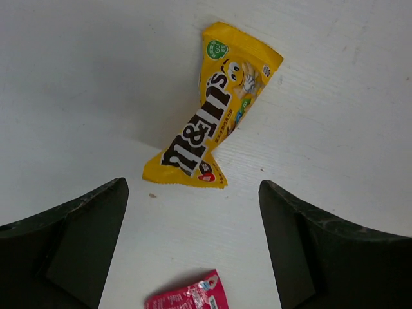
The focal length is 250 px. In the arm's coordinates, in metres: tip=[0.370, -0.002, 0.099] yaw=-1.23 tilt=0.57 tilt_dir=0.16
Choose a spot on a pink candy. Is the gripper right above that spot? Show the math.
Pink candy: pixel (190, 295)
Where the gripper would land: (189, 168)
Error right in the picture: about 0.000 m
Error up in the picture: about -0.162 m
Picture right, in the arm's axes = (cos(yaw), sin(yaw)) = (cos(-1.23), sin(-1.23)) = (0.334, -0.942)
Picture up, in the arm's axes = (-sin(yaw), cos(yaw)) = (0.942, 0.334)
Move = error right * picture right + error up * picture up = 0.000 * (0.334, -0.942) + (-0.162) * (0.942, 0.334) = (-0.153, -0.054) m
New position = tip + move = (0.370, -0.002) + (-0.153, -0.054) = (0.217, -0.056) m
Length of the move = sqrt((-0.153)^2 + (-0.054)^2) = 0.162 m
Lined up (within 0.02 m)? 0.162 >= 0.02, so no
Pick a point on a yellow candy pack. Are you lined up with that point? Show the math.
Yellow candy pack: pixel (215, 109)
Where the gripper would land: (189, 168)
Error right in the picture: about 0.019 m
Error up in the picture: about 0.039 m
Picture right, in the arm's axes = (cos(yaw), sin(yaw)) = (cos(-1.23), sin(-1.23)) = (0.334, -0.942)
Picture up, in the arm's axes = (-sin(yaw), cos(yaw)) = (0.942, 0.334)
Move = error right * picture right + error up * picture up = 0.019 * (0.334, -0.942) + 0.039 * (0.942, 0.334) = (0.043, -0.005) m
New position = tip + move = (0.370, -0.002) + (0.043, -0.005) = (0.413, -0.007) m
Length of the move = sqrt(0.043^2 + (-0.005)^2) = 0.043 m
Lined up (within 0.02 m)? 0.043 >= 0.02, so no
